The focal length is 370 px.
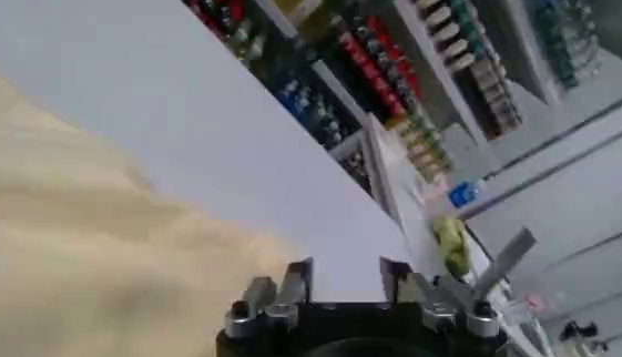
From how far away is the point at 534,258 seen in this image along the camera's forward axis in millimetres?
2727

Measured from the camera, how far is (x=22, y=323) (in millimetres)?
180

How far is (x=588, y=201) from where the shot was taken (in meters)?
2.49

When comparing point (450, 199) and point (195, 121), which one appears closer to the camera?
point (195, 121)

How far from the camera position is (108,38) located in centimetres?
33.7

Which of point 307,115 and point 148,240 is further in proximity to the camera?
point 307,115

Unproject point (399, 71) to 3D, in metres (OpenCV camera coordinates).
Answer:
(0.352, -0.422, 1.431)

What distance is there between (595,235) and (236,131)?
10.006 feet

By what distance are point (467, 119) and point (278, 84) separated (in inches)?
33.90

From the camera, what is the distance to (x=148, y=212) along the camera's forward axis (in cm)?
26.9

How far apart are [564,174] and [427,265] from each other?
2.27 metres

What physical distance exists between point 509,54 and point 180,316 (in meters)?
1.89

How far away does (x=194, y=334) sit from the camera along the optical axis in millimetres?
250

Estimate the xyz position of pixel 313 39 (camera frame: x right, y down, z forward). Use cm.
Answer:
(0.9, -45.7, 120.4)

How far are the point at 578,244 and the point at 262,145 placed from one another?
9.822 feet

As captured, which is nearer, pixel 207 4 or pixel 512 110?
pixel 207 4

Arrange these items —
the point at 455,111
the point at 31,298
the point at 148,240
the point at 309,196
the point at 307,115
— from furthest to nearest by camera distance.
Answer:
the point at 455,111, the point at 307,115, the point at 309,196, the point at 148,240, the point at 31,298

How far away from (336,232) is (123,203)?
1.068 ft

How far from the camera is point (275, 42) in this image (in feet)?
4.49

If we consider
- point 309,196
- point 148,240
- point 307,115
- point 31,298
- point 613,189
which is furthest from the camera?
point 613,189

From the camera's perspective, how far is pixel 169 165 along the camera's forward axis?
31.7cm

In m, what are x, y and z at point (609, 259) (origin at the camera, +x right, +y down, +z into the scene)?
(2.188, 0.598, 2.556)

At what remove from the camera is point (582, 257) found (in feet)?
8.56
